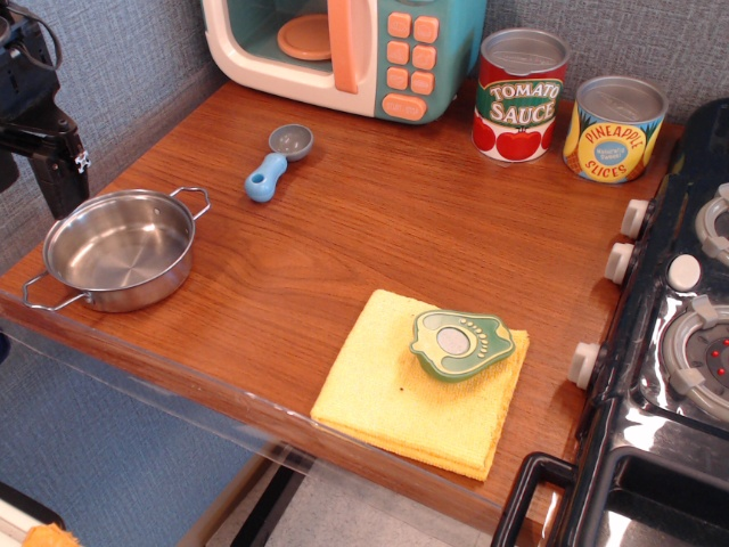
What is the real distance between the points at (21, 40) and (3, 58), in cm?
1.5
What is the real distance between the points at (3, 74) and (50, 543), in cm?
25.1
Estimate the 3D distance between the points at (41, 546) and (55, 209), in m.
0.22
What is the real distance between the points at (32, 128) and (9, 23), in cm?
5.7
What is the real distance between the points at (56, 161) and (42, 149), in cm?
1.0
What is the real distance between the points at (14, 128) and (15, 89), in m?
0.02
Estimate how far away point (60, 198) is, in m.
0.41
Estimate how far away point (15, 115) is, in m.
0.39
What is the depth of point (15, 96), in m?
0.39
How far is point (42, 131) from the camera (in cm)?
38.4
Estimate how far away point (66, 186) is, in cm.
42.2
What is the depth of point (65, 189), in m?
0.42
